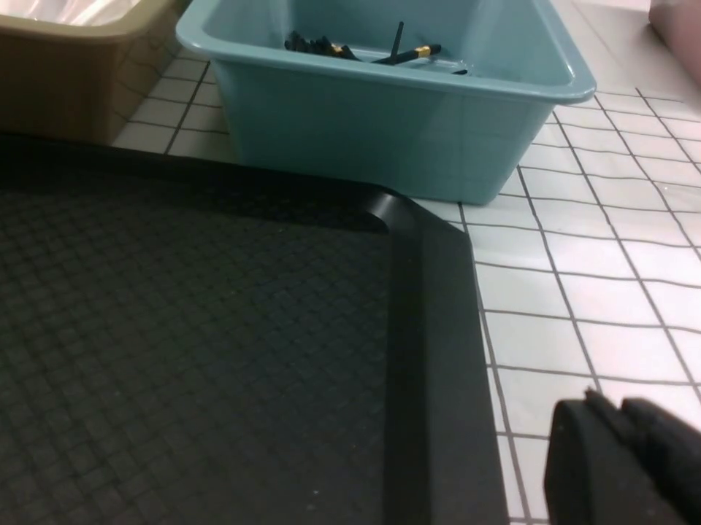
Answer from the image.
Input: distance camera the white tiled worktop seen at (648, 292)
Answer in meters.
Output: 0.386 m
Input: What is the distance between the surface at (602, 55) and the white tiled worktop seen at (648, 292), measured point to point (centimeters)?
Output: 42.3 cm
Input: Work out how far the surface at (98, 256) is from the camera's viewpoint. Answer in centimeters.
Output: 33.9 cm
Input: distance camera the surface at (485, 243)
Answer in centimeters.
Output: 40.4 cm
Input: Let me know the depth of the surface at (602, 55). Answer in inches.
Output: 28.3 in
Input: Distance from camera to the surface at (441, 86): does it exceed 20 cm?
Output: yes
